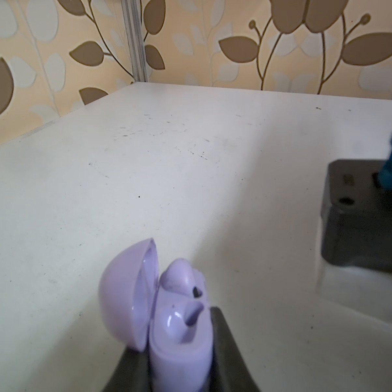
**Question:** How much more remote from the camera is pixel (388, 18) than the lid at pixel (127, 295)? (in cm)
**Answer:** 39.5 cm

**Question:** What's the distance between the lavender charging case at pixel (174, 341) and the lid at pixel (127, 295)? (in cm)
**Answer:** 2.1 cm

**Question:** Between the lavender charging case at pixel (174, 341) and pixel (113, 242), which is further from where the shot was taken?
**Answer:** pixel (113, 242)

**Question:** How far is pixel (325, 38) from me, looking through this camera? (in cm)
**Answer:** 51.5 cm

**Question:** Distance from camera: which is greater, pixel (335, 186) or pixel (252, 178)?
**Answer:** pixel (252, 178)

